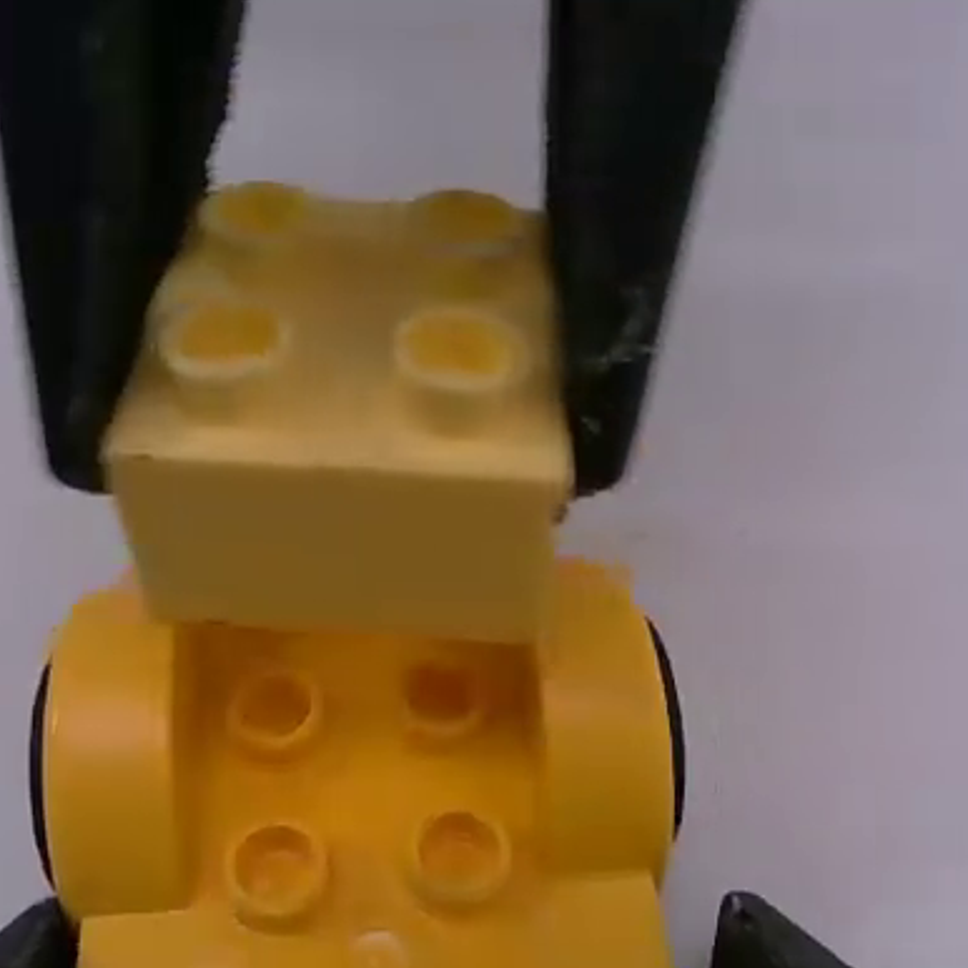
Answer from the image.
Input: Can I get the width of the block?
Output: 3.2 centimeters wide.
